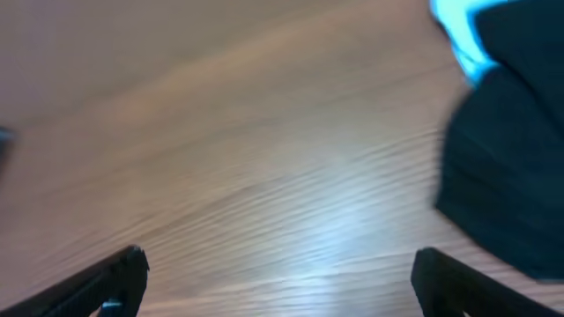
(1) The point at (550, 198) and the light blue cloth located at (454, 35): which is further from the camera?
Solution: the light blue cloth located at (454, 35)
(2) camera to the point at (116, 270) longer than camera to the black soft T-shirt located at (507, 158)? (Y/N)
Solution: N
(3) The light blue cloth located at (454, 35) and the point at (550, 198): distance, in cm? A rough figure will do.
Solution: about 21 centimeters
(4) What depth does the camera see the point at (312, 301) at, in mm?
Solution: about 317 millimeters
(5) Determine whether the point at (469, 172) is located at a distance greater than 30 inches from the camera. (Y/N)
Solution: N
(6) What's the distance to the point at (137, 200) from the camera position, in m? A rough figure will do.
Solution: about 0.43 meters
